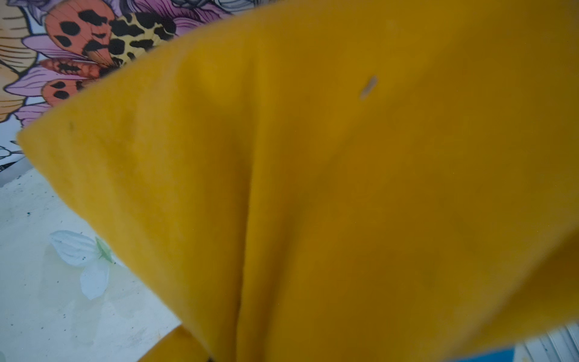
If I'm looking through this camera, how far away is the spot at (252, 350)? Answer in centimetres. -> Approximately 8.8 centimetres.
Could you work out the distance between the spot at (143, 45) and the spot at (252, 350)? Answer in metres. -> Approximately 0.256 metres.
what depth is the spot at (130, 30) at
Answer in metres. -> Approximately 0.179 metres.
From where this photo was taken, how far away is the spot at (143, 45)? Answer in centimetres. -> Approximately 19.6 centimetres.
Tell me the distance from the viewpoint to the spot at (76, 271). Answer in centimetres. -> Approximately 22.0 centimetres.
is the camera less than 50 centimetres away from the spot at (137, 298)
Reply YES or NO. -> YES.
